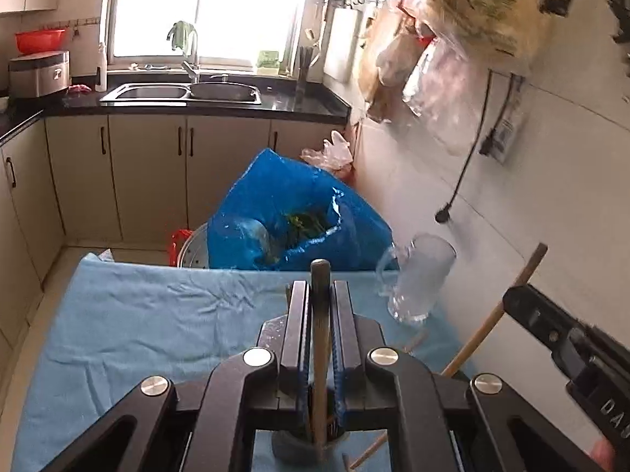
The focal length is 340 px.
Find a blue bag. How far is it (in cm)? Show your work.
Pixel: (291, 227)
Edges: (217, 208), (377, 213)
Size in the image = √((377 - 217)² + (213 - 208)²) = 160 px
True size ≈ 40.4 cm
Depth = focal length × true size / size in the image = 340 × 40.4 / 160 = 85.8 cm
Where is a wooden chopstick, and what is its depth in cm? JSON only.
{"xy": [320, 330], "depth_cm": 11.5}
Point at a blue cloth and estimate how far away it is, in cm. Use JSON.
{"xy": [150, 330], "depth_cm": 44.2}
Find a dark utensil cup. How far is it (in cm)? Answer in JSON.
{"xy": [302, 447], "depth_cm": 26.8}
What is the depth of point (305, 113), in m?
1.41
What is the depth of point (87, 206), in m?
1.37
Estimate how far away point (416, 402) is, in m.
0.06
